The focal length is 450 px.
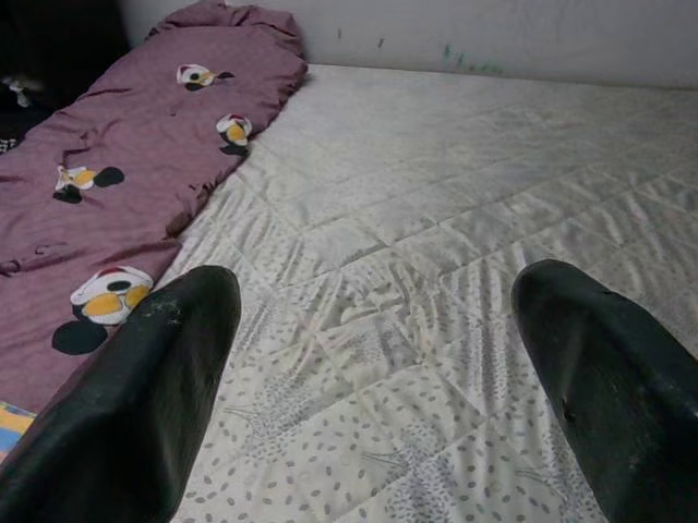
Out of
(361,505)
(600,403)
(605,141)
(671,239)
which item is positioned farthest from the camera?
(605,141)

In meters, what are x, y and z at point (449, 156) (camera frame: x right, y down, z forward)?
(0.184, -0.204, 0.844)

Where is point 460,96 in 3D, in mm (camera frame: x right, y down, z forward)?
(258, -401, 1058)

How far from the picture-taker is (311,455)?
0.415 m

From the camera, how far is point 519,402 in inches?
17.99

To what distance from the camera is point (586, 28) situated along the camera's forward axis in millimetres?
1071

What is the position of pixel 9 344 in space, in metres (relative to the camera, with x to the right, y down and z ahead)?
(-0.377, 0.089, 0.485)

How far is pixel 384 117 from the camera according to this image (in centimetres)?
96.8

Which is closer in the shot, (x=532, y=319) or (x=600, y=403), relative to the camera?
(x=600, y=403)

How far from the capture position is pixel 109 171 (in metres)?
0.759

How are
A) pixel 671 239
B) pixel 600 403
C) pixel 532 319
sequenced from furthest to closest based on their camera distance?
pixel 671 239 > pixel 532 319 > pixel 600 403

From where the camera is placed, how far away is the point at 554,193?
29.73 inches

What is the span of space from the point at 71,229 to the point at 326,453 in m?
0.496

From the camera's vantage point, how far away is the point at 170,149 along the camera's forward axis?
811 mm

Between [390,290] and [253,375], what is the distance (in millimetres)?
203

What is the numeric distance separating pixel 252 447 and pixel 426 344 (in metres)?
0.218

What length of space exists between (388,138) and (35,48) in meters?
0.847

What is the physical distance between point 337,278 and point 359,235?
3.75 inches

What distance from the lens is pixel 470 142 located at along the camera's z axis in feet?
2.904

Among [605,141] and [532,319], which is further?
[605,141]

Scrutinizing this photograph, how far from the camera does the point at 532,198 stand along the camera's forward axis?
2.429ft

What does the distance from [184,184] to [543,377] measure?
0.730 m

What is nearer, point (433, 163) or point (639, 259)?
point (639, 259)
